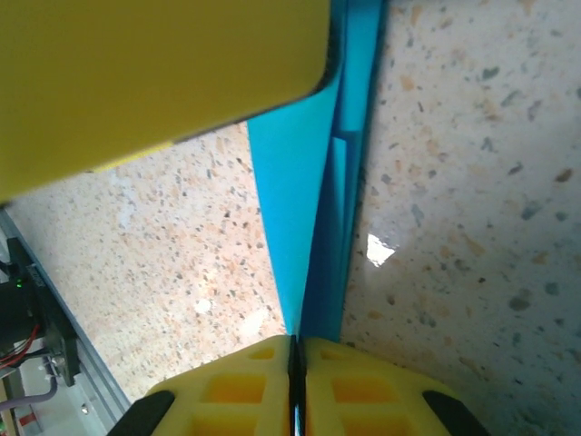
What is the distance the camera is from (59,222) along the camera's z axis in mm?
269

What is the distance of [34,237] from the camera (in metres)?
0.353

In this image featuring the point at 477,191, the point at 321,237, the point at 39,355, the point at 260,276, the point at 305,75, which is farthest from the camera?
the point at 39,355

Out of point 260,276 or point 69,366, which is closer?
point 260,276

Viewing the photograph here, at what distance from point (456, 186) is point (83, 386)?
36.9 cm

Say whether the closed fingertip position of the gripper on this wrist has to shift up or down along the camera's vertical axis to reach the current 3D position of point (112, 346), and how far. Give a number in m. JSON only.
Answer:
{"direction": "down", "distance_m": 0.051}

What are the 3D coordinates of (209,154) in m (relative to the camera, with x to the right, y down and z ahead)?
(-0.027, -0.022, 0.117)

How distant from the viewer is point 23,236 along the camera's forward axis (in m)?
0.399

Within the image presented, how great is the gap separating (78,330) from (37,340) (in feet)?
0.398

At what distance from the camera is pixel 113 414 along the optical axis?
0.913 ft

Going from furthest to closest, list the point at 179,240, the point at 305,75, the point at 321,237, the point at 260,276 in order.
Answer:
1. the point at 179,240
2. the point at 260,276
3. the point at 321,237
4. the point at 305,75

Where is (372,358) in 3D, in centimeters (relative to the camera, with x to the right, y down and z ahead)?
(1.7, 2.9, 7.5)

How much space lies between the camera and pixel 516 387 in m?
0.066

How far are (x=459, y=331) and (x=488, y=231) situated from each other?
2.2 cm

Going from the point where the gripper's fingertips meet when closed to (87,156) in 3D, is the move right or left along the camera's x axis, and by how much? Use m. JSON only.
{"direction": "left", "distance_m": 0.018}

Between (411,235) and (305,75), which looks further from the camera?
(411,235)

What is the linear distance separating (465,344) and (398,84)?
0.174ft

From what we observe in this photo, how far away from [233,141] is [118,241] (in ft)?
0.387

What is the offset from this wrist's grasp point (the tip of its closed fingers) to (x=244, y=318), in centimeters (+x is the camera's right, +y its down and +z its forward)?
(-1.8, -0.1, 2.9)

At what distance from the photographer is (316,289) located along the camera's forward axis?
0.090m

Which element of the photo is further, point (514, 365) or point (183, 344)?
point (183, 344)

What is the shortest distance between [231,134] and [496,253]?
7.7 cm

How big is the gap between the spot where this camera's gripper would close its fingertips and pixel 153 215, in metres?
0.095

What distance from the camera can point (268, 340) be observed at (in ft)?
0.279

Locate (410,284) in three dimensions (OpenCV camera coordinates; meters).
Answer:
(0.026, 0.014, 0.076)

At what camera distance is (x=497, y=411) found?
6.9cm

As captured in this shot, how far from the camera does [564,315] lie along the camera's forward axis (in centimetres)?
5.8
